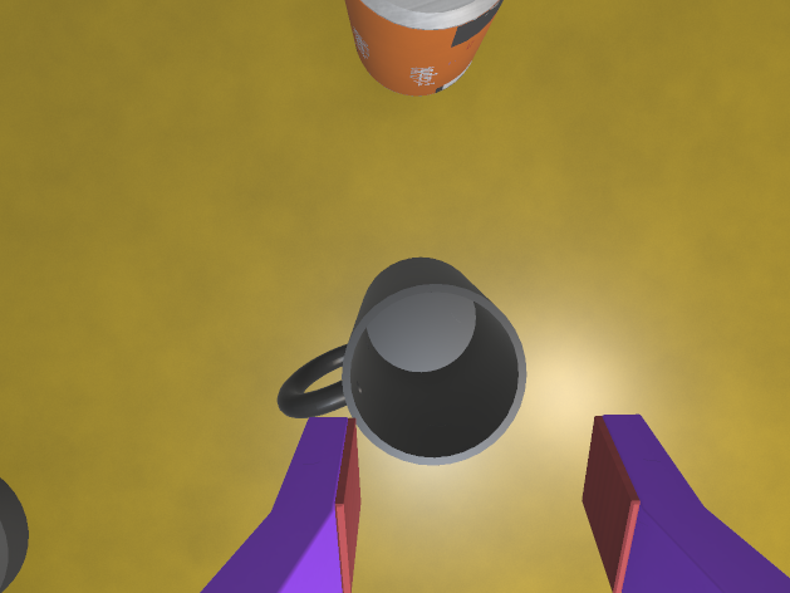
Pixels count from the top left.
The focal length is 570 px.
Left or right: which way must the jaws travel to line up with point (309, 133)? Left
Left or right: which way must the jaws travel to line up with point (528, 158)? Right
Left or right: which way must the jaws travel to line up with point (91, 0)? Left
What is the lateral distance, with direction, from the gripper tips to the mug in centimeters? 0.7 cm to the left
Am I supposed to move up or down in my camera frame to point at point (91, 0)? Up
